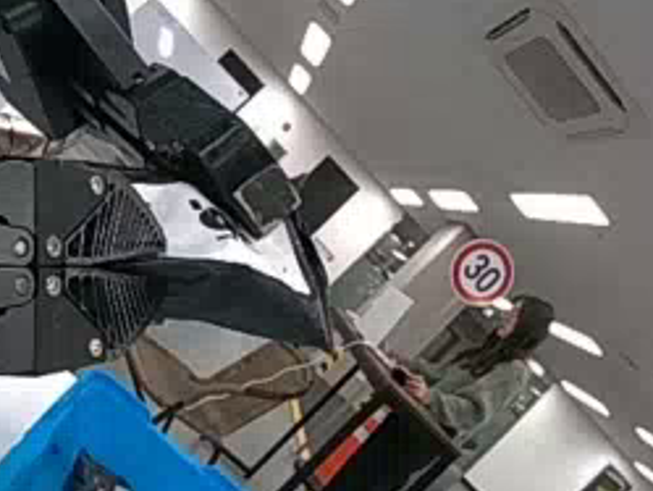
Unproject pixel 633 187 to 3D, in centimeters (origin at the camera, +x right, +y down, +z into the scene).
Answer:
(177.9, -33.4, 324.3)

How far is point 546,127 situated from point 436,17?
95.2 cm

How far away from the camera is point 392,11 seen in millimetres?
3826

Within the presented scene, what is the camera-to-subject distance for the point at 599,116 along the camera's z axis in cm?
301.7

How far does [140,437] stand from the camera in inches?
21.80

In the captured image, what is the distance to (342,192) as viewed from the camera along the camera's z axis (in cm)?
664.3

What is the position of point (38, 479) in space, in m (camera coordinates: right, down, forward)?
(-0.245, 0.199, 0.483)

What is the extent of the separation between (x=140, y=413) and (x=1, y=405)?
0.123m

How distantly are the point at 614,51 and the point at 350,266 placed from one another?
14.012 feet

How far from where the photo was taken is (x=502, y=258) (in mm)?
3686

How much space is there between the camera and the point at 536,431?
6.310m

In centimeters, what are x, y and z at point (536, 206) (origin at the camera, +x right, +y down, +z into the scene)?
(159.2, -29.7, 427.4)

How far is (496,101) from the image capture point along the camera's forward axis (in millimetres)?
3667

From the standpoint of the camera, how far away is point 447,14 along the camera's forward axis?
339.9 centimetres

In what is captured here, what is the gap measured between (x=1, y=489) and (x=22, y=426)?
0.637 ft

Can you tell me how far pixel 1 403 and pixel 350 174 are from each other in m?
6.239

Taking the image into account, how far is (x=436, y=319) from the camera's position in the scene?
5.283 metres
